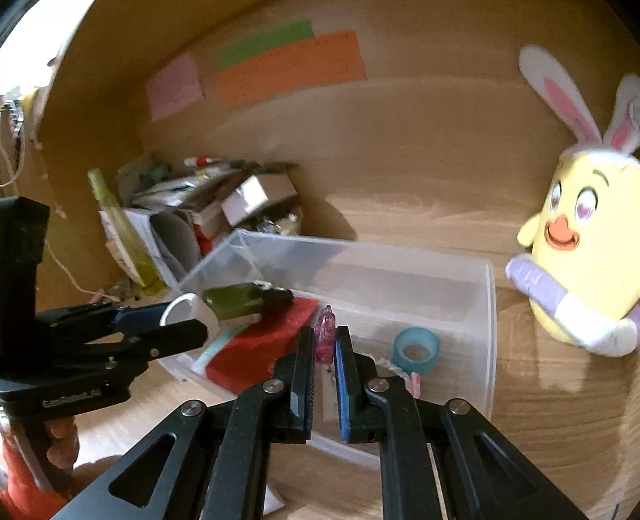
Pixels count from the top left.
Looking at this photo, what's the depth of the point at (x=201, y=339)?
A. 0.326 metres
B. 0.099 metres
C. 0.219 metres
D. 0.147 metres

D

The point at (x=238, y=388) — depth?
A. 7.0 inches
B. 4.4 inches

A

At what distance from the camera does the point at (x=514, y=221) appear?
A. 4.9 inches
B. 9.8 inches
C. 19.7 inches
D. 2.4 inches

B

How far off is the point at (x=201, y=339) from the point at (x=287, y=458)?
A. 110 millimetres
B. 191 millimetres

A

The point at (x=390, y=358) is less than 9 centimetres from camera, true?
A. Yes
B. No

B

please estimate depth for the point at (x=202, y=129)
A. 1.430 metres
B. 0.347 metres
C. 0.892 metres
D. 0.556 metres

B

